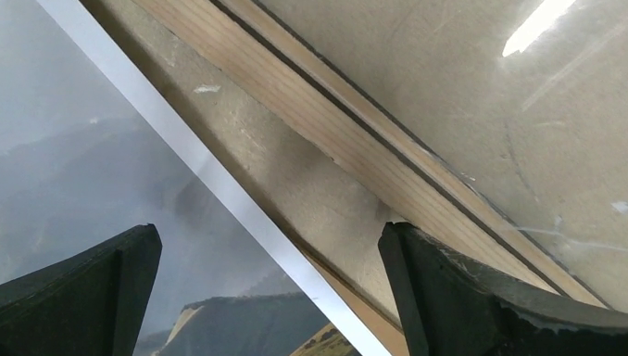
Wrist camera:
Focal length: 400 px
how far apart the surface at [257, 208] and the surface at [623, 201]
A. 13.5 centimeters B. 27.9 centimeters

A

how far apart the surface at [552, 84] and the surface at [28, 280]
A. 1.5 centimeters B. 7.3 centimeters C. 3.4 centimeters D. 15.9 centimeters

D

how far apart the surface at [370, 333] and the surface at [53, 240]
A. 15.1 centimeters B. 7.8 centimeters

A

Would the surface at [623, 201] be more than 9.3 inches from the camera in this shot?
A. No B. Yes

A

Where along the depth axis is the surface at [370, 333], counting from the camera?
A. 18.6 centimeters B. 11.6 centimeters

A

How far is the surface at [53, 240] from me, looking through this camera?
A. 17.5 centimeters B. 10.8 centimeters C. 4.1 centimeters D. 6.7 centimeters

A

